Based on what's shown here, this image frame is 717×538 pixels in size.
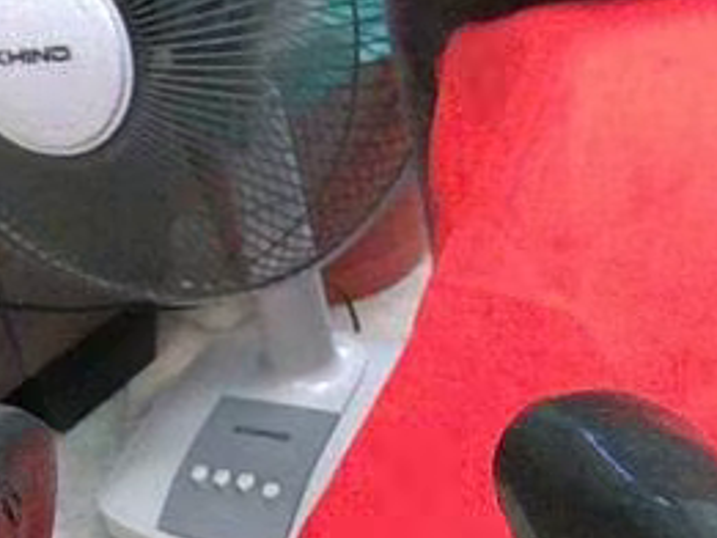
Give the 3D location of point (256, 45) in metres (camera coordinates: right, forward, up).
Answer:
(-0.048, 0.520, 0.102)

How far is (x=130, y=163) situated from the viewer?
53.1 centimetres

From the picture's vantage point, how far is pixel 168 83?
1.669 feet

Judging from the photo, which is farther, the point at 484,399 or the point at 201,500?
the point at 201,500

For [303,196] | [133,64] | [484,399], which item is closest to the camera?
[484,399]

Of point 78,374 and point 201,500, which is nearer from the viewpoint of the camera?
point 201,500

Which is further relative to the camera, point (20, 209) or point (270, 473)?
point (270, 473)

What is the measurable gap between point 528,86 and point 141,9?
232 millimetres

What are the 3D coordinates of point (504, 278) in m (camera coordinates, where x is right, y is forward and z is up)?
(0.036, 0.296, -0.003)

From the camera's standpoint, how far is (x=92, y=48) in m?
0.496

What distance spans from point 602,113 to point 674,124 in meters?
0.020

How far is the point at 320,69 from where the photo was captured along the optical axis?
0.533 meters

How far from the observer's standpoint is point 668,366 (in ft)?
0.856

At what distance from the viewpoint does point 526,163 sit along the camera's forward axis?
0.307 m

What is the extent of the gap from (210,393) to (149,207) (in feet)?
0.944

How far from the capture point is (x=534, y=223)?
0.971 ft

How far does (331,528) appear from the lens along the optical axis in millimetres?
320

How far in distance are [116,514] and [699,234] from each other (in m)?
0.579

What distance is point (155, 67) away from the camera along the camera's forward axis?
50.3cm

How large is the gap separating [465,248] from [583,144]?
41 millimetres

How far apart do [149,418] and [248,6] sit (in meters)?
0.406

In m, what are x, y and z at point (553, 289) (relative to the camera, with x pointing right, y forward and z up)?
(0.047, 0.285, -0.005)

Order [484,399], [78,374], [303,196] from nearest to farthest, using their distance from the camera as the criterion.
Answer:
[484,399]
[303,196]
[78,374]
